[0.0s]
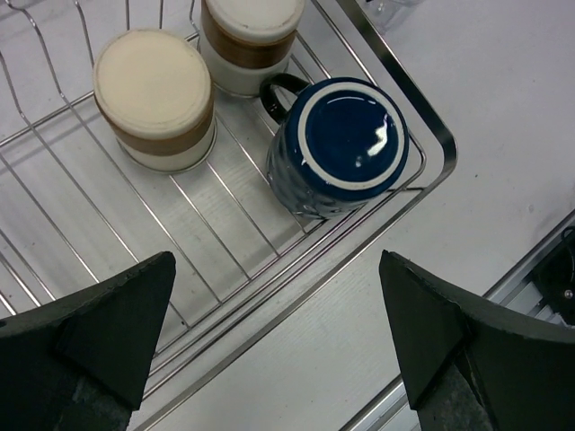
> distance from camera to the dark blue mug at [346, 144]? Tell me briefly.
Around 218 mm.
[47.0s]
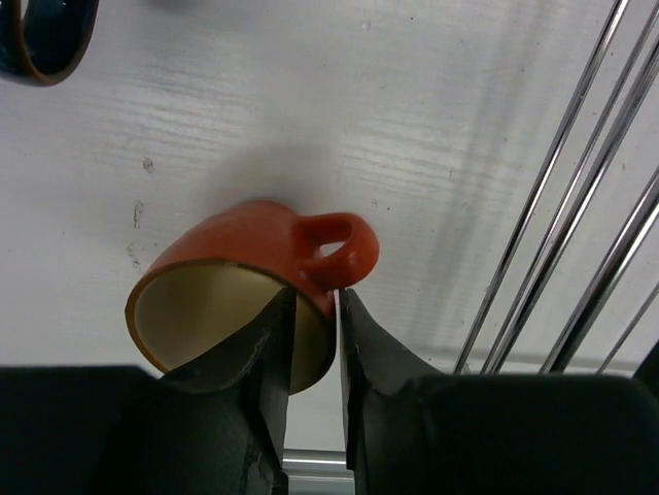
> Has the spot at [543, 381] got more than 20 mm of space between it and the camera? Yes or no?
Yes
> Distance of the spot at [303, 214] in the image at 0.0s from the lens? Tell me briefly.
Estimated at 285 mm.
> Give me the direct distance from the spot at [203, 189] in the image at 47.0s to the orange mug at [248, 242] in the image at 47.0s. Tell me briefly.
Around 53 mm, point to point.
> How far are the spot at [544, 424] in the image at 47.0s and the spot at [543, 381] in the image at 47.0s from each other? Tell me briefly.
Straight line: 4 mm.
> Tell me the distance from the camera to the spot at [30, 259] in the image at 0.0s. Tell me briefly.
Approximately 269 mm.
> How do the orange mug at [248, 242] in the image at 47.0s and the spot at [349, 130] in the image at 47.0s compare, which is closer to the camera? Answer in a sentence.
The orange mug at [248, 242] in the image at 47.0s is closer.
